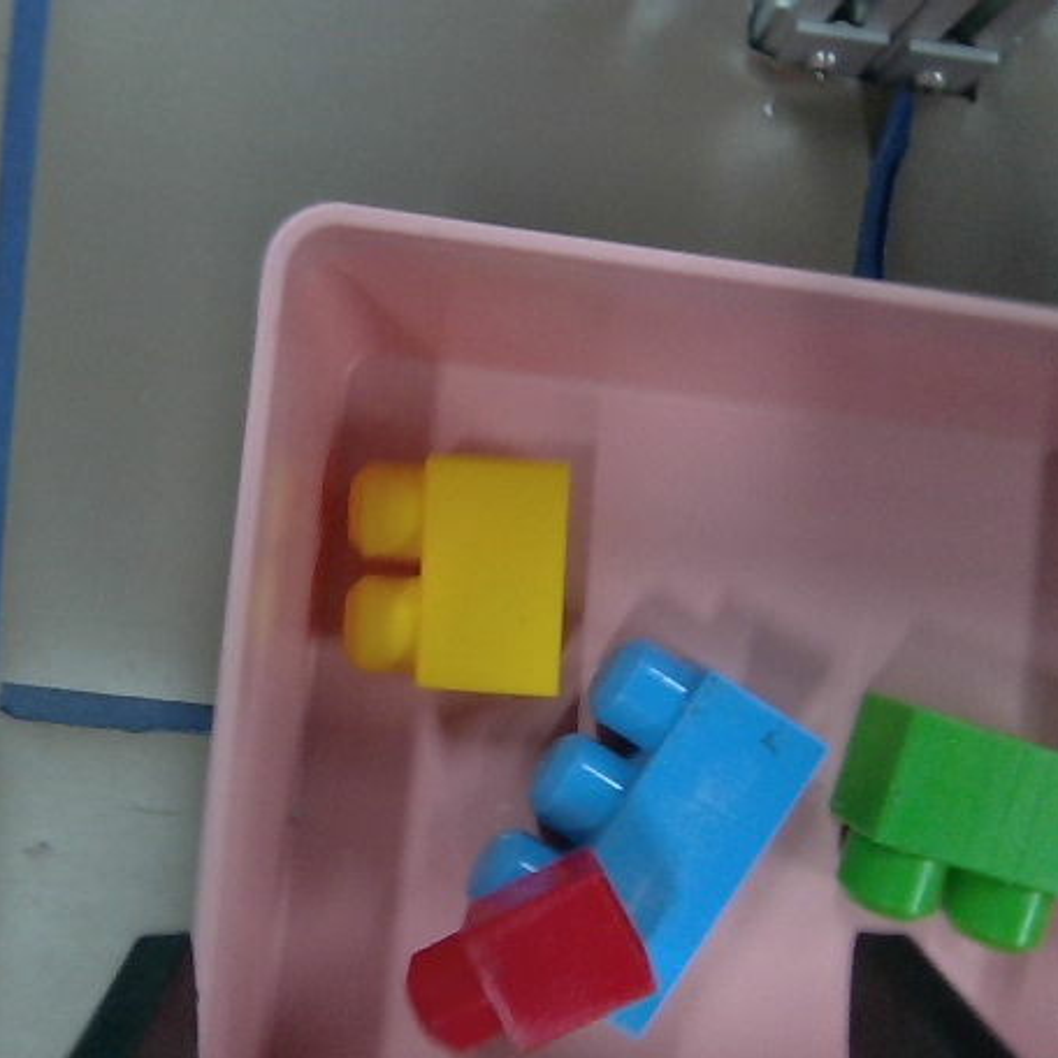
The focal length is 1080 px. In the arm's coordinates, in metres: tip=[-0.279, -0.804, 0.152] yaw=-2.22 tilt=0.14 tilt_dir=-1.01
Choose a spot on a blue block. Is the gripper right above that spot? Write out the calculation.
Blue block: at (680, 813)
Spot straight below the gripper: (467, 767)
Gap right in the image ≈ 0.055 m
Gap up in the image ≈ -0.007 m
Image right, in the arm's axes = (cos(yaw), sin(yaw)) = (cos(-2.22), sin(-2.22)) = (-0.605, -0.797)
Image up, in the arm's axes = (-sin(yaw), cos(yaw)) = (0.797, -0.605)
Move = gap right * image right + gap up * image up = 0.055 * (-0.605, -0.797) + (-0.007) * (0.797, -0.605) = (-0.039, -0.040) m
Goal = tip + move = (-0.279, -0.804) + (-0.039, -0.040) = (-0.318, -0.844) m
Distance to move = sqrt((-0.039)^2 + (-0.040)^2) = 0.056 m
Lined up (within 0.02 m)? 0.056 >= 0.02, so no
